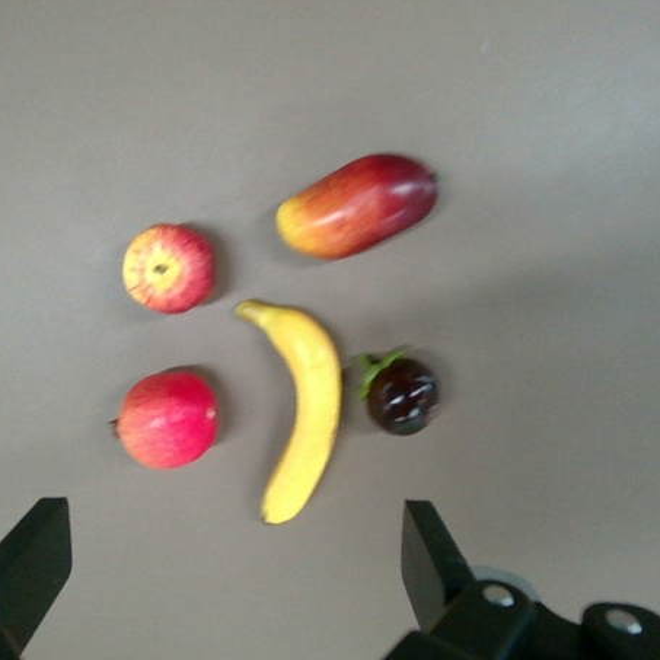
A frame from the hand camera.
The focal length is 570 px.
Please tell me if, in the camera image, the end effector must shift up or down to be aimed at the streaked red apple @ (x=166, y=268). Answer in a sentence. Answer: In this camera frame, the fingers aim at the streaked red apple @ (x=166, y=268) once they move up.
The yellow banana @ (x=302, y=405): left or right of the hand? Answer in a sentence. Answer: From the hand's current position, the yellow banana @ (x=302, y=405) is to the right.
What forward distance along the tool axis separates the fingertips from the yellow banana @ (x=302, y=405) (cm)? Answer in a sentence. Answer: The yellow banana @ (x=302, y=405) lies ahead of the gripper tips, along the gripper axis, by 29.1 centimetres.
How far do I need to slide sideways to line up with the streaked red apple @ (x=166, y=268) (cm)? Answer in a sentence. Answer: To be in line with the streaked red apple @ (x=166, y=268), the fingertips should slide 6.8 centimetres to the left.
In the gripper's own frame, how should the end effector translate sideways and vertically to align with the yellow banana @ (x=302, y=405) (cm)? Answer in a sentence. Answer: Move the gripper 3.5 centimetres to the right and 3.5 centimetres down.
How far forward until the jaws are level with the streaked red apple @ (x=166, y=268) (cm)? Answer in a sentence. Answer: The approach depth from the fingertips to the streaked red apple @ (x=166, y=268) is about 26.3 centimetres.
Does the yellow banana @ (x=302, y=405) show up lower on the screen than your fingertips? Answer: No.
